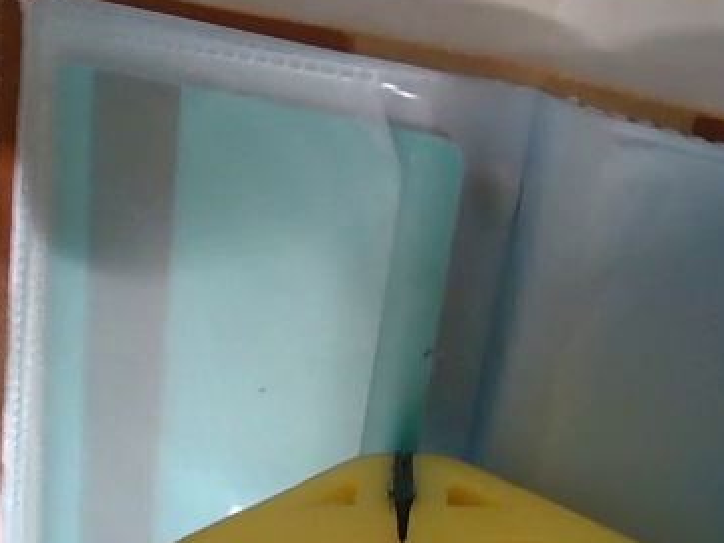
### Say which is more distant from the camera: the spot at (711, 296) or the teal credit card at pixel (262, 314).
the teal credit card at pixel (262, 314)

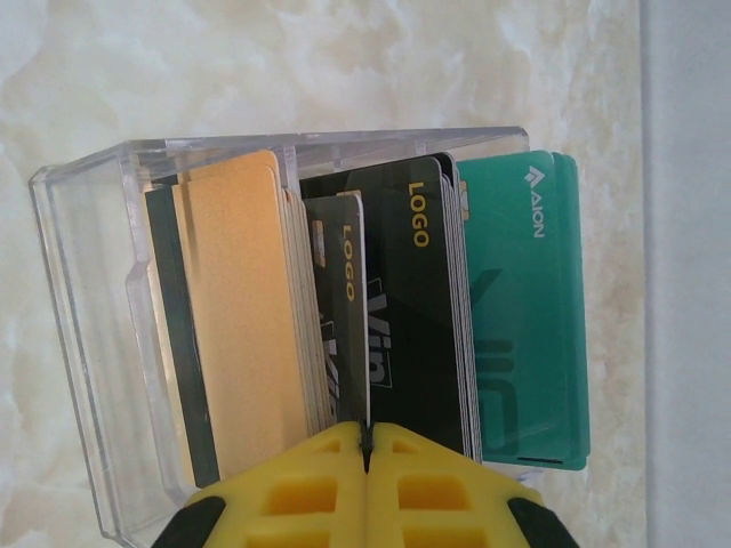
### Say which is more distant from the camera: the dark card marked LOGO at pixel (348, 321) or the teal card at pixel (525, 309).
the teal card

